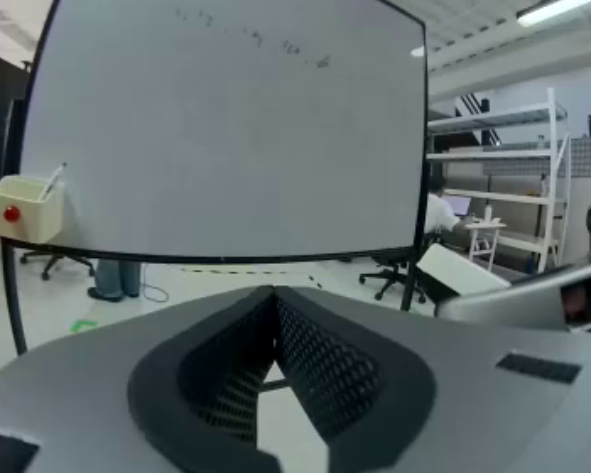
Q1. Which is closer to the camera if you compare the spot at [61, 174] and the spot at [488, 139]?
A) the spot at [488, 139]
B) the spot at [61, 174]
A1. B

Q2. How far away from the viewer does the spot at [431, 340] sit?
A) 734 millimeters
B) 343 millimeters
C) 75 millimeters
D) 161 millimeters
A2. C

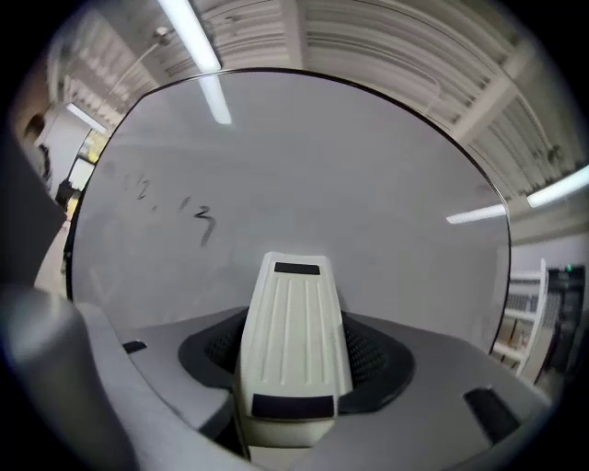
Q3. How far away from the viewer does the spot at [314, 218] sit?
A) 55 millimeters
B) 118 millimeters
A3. B

